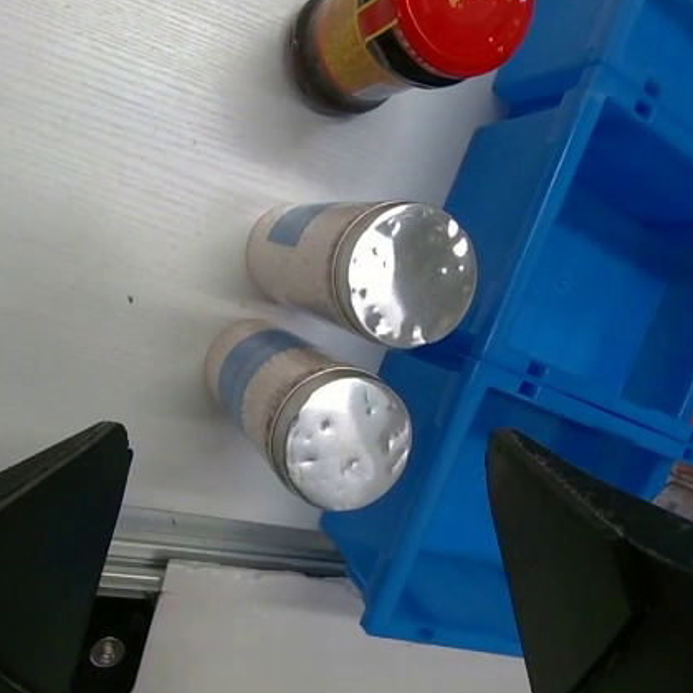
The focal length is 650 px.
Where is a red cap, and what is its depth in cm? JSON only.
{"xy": [465, 14], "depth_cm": 25.0}
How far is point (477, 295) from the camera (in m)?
0.35
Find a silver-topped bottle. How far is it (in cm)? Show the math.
Position in the image: (389, 270)
Opposite edges: (362, 204), (362, 334)
Size in the image = 334 − 204 = 130 px
True size ≈ 5.2 cm
Depth = focal length × true size / size in the image = 650 × 5.2 / 130 = 26.0 cm
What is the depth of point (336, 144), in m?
0.38
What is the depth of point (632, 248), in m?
0.48
